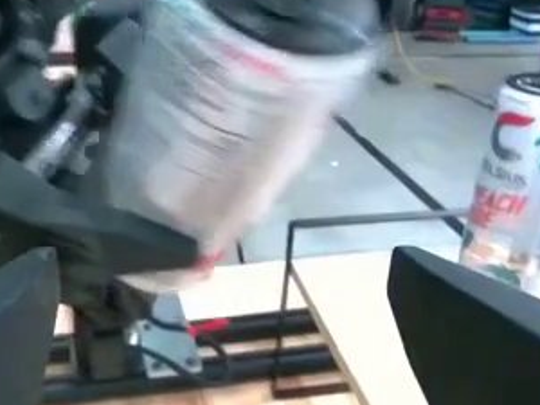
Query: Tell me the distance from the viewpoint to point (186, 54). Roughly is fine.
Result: 131 mm
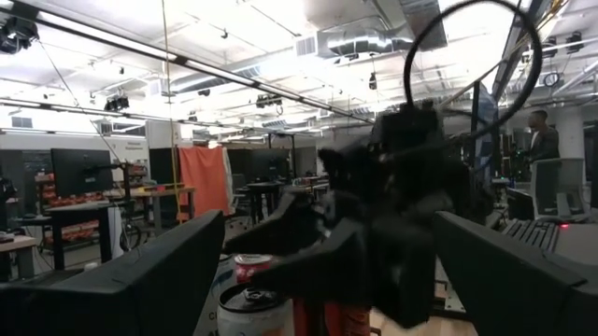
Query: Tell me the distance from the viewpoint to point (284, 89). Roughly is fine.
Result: 4976 mm
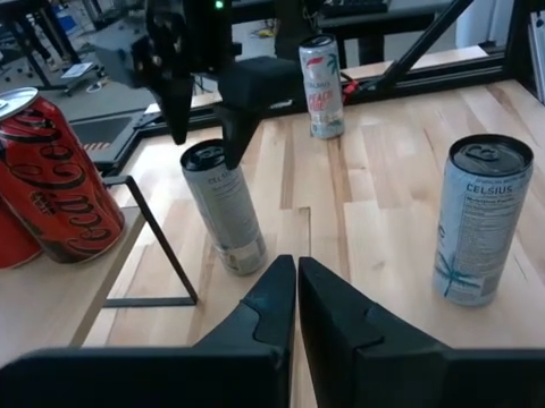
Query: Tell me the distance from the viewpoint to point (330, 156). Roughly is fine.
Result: 584 mm
